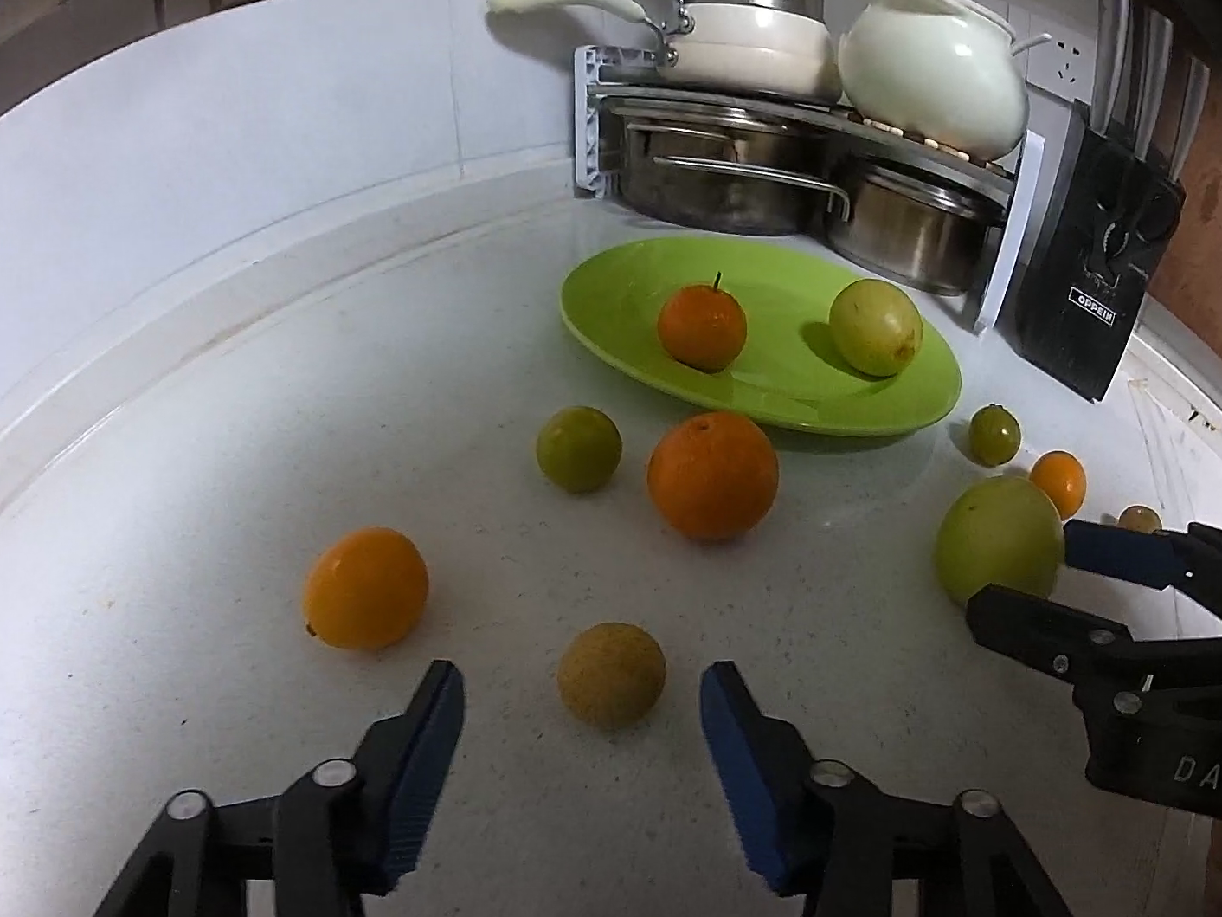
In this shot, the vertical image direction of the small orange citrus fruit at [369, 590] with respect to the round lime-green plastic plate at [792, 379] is down.
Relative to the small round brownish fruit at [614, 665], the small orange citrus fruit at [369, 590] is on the left in the image.
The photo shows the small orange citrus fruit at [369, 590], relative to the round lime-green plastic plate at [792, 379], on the left.
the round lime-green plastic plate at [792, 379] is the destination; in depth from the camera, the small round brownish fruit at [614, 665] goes farther
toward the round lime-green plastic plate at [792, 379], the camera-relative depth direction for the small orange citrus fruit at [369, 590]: farther
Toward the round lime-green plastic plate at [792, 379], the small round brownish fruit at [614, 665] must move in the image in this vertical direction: up.
